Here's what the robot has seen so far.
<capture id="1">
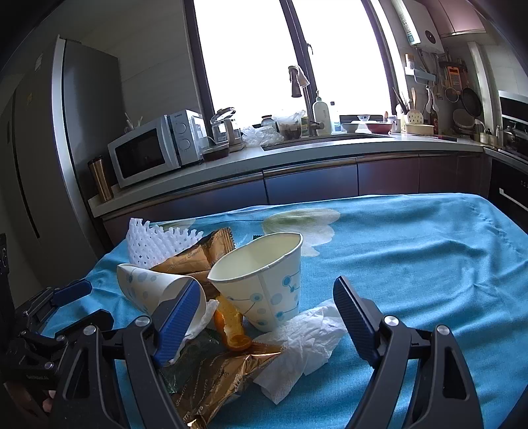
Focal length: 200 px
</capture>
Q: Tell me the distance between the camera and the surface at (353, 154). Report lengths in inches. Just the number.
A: 24.9
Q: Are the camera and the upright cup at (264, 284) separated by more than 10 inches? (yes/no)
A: No.
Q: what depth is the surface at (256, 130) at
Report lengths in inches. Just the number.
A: 39.3
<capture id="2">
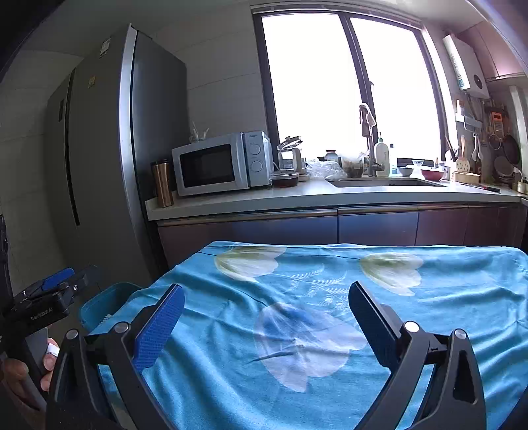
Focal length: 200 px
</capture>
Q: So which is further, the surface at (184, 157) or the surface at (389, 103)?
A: surface at (389, 103)
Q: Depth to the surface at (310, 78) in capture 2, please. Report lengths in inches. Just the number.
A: 42.2
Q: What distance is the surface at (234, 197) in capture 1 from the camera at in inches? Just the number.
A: 26.7
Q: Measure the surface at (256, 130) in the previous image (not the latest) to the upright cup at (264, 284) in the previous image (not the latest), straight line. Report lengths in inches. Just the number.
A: 40.3
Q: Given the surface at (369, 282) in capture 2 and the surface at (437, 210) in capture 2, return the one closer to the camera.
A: surface at (369, 282) in capture 2
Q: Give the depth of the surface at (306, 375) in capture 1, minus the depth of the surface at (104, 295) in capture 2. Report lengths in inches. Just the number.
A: -11.7
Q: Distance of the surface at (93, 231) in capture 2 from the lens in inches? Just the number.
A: 29.2
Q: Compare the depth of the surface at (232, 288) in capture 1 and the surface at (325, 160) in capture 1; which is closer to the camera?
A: surface at (232, 288) in capture 1
